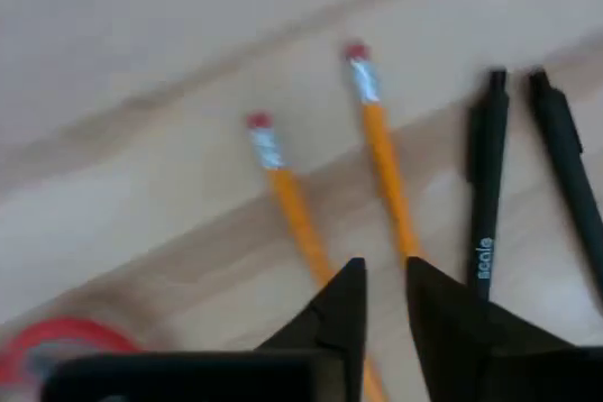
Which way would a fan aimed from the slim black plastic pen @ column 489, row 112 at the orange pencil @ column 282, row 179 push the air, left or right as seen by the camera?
Left.
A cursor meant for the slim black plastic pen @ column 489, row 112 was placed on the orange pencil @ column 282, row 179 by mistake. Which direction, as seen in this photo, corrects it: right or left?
Right.
